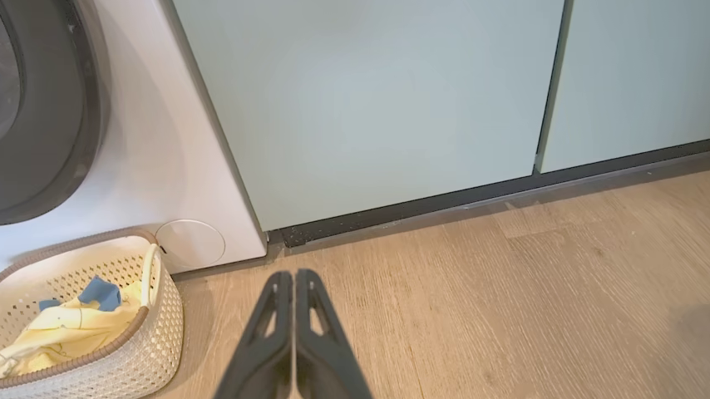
Compute the depth of the pale green cabinets near <388, 56> in camera coordinates.
48.4 cm.
How far is pixel <135, 34> from me, looking through this camera?
41.1 cm.
What is the Euclidean distance between the pale green cabinets near <388, 56> and pixel <24, 178>?
47.0 cm.
Which sits closer to the camera, pixel <687, 356> or pixel <260, 233>, in this frame?
Pixel <687, 356>.
Find the depth of pixel <209, 50>.
43.7 cm.
Is pixel <655, 198> further away from the camera than pixel <24, 178>? Reply YES or NO.
YES.
What is the distance between the camera and pixel <562, 201>?
71.2 cm.
What distance separates pixel <687, 356> from pixel <655, 198>?
28.2 cm.
